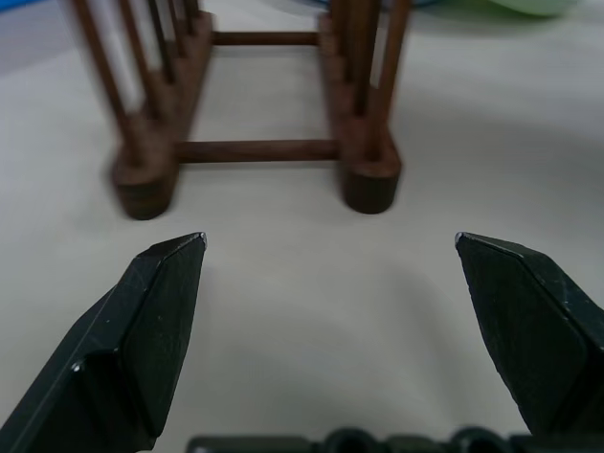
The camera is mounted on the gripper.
How much distance separates the camera from the spot at (346, 98), in mm? Use a full sentence.
The range from the camera to the spot at (346, 98) is 198mm.
The spot at (326, 161) or the spot at (380, 148), which one's closer? Use a full sentence.
Checking the spot at (380, 148) against the spot at (326, 161), the one with less depth is the spot at (380, 148).
Is it more than 270mm from the camera to the spot at (281, 162)? Yes or no?
no
